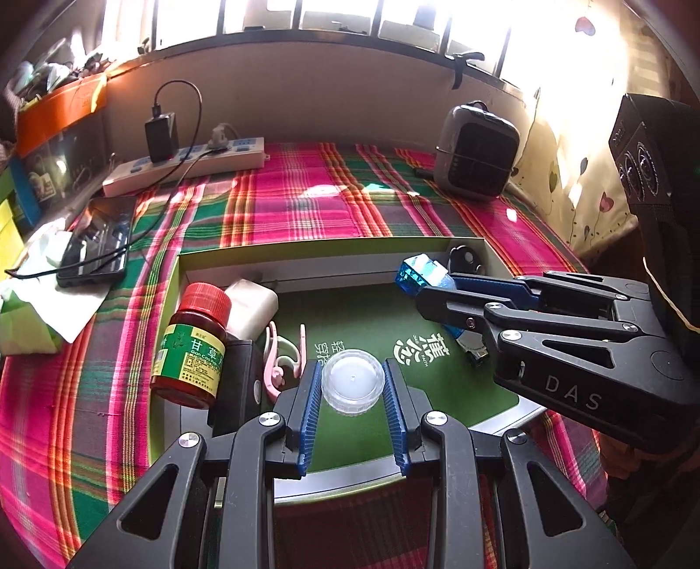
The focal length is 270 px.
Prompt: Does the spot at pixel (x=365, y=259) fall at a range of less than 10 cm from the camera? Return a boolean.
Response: false

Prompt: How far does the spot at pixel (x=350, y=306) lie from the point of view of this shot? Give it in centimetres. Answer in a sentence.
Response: From the lens, the spot at pixel (x=350, y=306) is about 18.6 cm away.

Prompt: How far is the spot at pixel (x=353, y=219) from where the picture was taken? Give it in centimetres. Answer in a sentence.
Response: In this image, the depth of the spot at pixel (x=353, y=219) is roughly 26.1 cm.

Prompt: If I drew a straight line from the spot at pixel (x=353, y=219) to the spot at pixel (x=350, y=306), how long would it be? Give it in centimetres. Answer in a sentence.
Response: The spot at pixel (x=350, y=306) lies at a distance from the spot at pixel (x=353, y=219) of about 11.3 cm.

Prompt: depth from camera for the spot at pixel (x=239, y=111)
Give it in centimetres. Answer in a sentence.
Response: From where the picture was taken, the spot at pixel (x=239, y=111) is about 37.2 cm away.

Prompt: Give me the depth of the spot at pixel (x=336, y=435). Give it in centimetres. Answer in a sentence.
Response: The range from the camera to the spot at pixel (x=336, y=435) is 12.8 cm.

